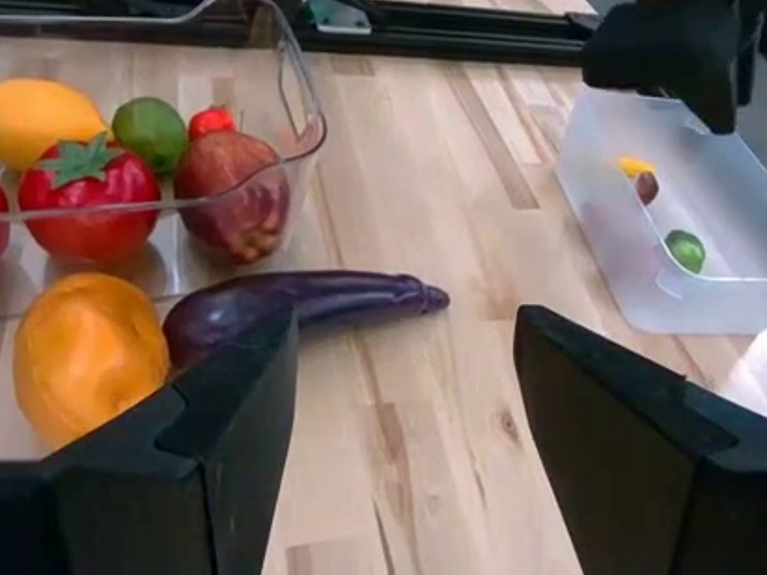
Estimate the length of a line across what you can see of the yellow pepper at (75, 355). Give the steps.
Physical span ≈ 6.9 cm
Edges: (15, 392), (154, 308)
Span in the image = √((154 - 15)² + (392 - 308)²) = 162 px
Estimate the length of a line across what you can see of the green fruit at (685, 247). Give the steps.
Physical span ≈ 3.1 cm
Edges: (670, 232), (703, 265)
Span in the image = √((703 - 670)² + (265 - 232)²) = 47 px
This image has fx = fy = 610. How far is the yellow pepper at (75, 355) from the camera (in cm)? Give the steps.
Depth = focal length × physical span / span in the image = 610 × 6.9 / 162 = 26.0 cm
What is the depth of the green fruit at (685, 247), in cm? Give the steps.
Depth = focal length × physical span / span in the image = 610 × 3.1 / 47 = 40.2 cm
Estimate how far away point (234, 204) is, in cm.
31.2
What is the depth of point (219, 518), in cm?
6.3
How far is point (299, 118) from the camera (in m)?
0.34
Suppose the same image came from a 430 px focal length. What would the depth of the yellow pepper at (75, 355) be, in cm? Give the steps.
Depth = focal length × physical span / span in the image = 430 × 6.9 / 162 = 18.3 cm
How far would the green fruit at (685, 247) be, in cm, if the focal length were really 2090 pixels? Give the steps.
Depth = focal length × physical span / span in the image = 2090 × 3.1 / 47 = 137.9 cm
